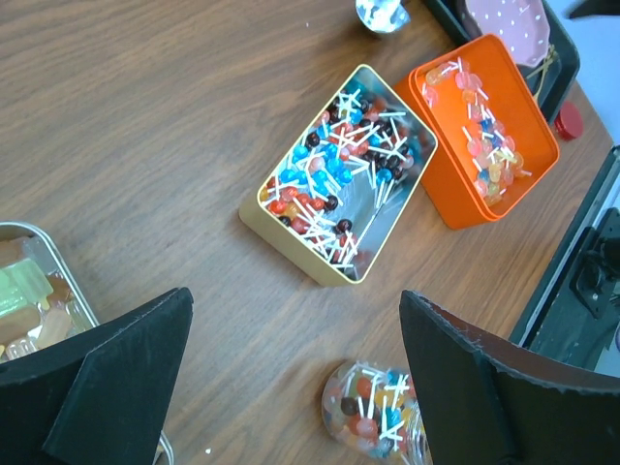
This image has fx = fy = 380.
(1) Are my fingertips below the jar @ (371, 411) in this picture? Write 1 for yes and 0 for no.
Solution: 0
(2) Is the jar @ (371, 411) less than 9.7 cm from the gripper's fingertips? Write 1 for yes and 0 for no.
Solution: 0
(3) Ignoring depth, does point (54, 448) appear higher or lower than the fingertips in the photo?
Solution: lower
